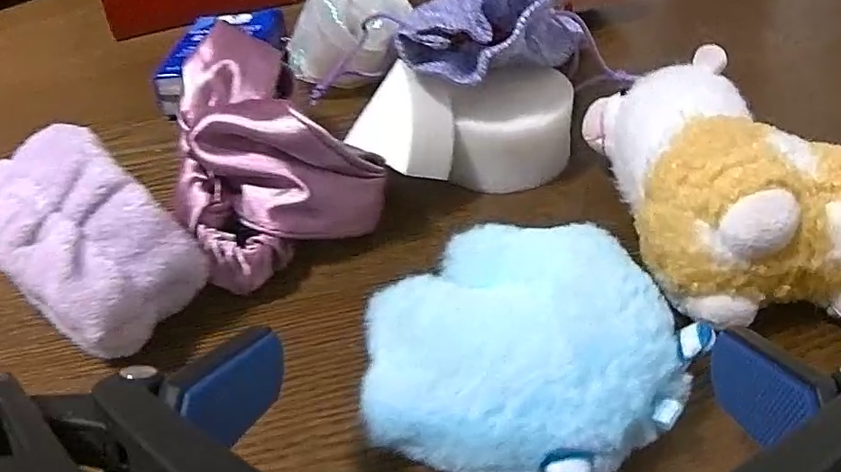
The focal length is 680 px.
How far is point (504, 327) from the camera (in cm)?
16.4
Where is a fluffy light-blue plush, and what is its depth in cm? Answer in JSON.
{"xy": [525, 363], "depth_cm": 15.4}
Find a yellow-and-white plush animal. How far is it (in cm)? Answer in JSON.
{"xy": [751, 213], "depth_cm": 17.2}
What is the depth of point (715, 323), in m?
0.188
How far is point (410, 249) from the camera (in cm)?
23.8
